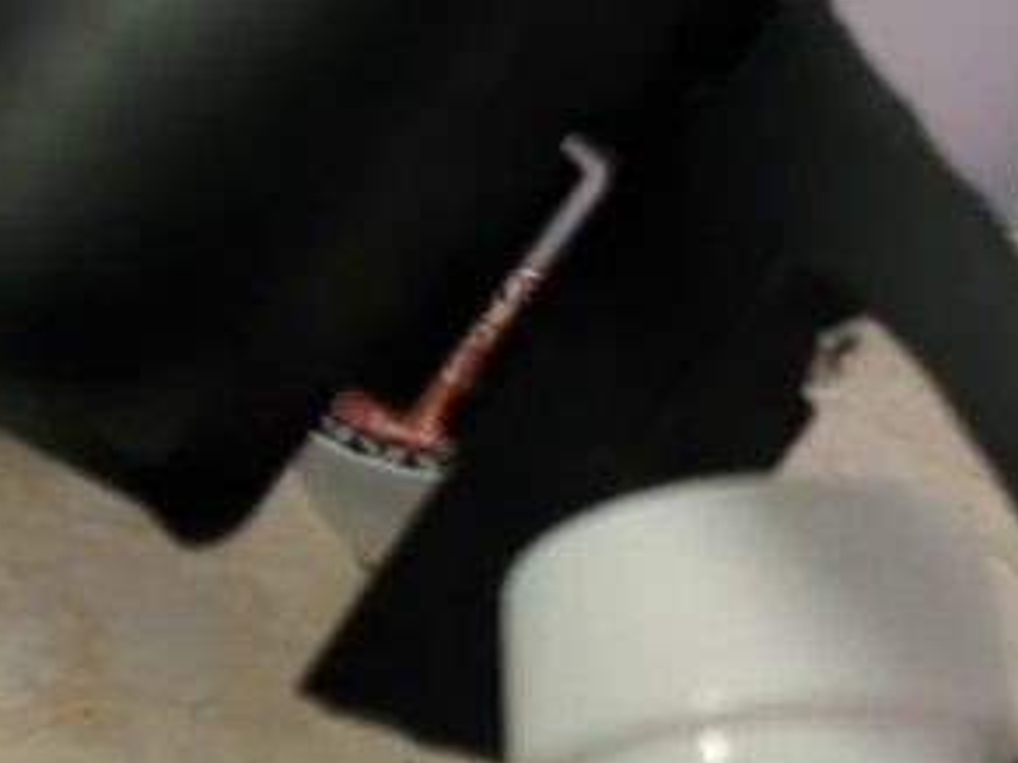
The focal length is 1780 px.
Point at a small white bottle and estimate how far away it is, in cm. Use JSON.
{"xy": [760, 708], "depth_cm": 8.3}
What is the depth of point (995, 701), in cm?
9.0
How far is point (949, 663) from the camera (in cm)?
8.8
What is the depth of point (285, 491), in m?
0.58
